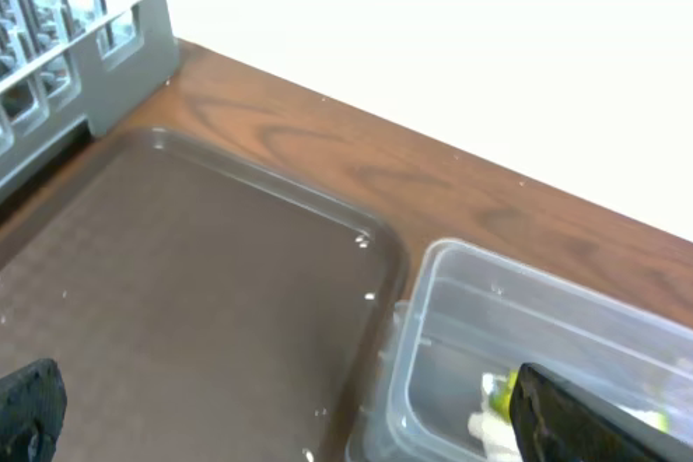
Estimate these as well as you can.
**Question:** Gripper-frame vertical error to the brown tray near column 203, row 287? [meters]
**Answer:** 0.12 m down.

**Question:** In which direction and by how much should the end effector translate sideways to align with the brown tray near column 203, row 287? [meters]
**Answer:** 0.06 m left.

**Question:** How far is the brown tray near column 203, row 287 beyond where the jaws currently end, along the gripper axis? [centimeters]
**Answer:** 24 cm.

